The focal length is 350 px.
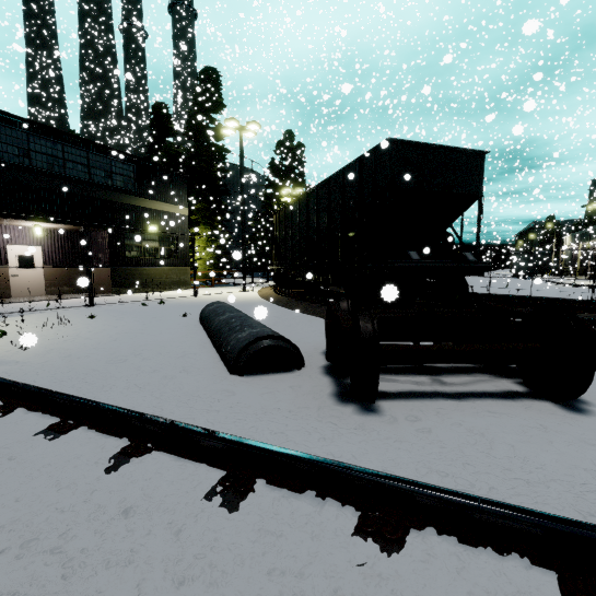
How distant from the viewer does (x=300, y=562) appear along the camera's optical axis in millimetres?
1466

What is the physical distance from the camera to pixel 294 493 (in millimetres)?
1913

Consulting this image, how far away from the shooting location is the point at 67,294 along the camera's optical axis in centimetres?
1912

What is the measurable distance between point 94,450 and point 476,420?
3128 millimetres

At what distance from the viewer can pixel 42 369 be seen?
4863mm

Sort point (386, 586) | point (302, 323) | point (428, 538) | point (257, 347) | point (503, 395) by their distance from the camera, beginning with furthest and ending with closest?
point (302, 323)
point (257, 347)
point (503, 395)
point (428, 538)
point (386, 586)

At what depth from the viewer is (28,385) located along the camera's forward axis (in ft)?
10.7

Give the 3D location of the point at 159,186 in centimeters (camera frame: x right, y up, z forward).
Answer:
(-850, 680, 2216)

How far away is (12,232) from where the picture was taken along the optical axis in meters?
17.1

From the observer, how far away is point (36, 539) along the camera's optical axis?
1627mm

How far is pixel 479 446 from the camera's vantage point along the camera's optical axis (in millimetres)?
2653

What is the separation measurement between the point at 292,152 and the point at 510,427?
40.8m

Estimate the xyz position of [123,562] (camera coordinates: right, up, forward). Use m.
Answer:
(-0.76, -1.16, 1.50)

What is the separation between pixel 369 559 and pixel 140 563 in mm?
994

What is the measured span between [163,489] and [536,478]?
7.51 feet

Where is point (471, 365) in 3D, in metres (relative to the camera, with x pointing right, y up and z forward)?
(2.53, -0.99, 4.96)

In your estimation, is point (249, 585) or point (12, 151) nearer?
point (249, 585)

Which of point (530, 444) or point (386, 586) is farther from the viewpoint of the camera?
point (530, 444)

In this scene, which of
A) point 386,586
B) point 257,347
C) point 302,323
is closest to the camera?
point 386,586

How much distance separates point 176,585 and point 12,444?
197 cm

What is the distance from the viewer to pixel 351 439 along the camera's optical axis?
8.84 feet

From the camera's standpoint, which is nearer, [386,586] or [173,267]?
[386,586]

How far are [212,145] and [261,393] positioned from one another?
1401 inches
